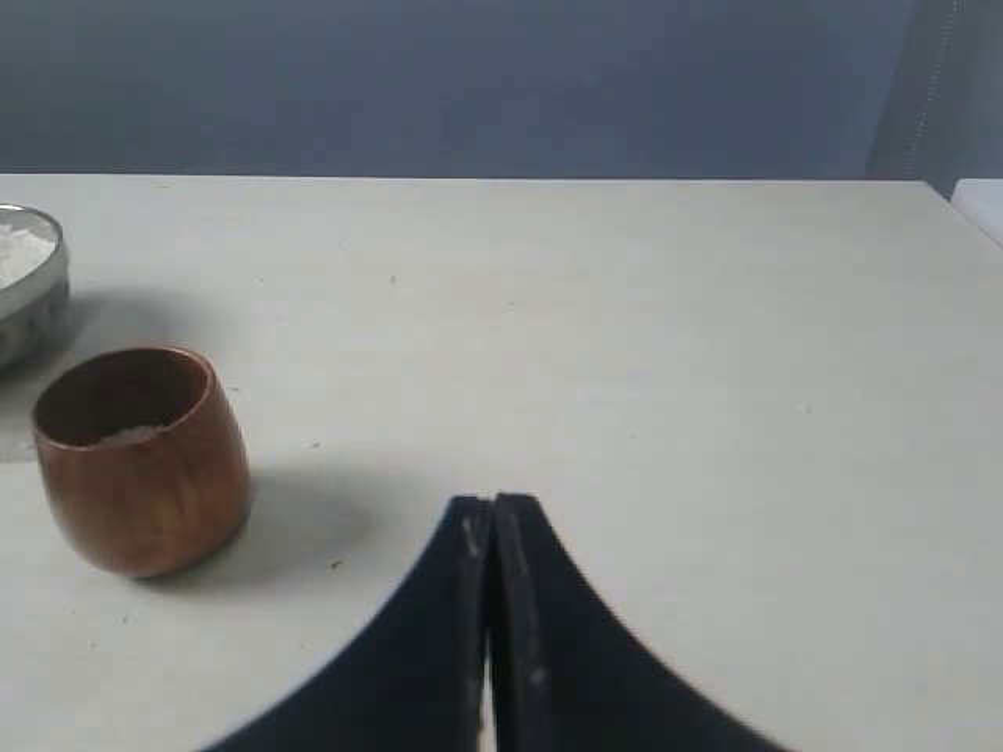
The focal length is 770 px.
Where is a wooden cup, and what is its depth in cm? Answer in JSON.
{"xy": [143, 458], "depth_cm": 28.0}
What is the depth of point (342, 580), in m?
0.320
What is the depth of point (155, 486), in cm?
28.6
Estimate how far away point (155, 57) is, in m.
0.829
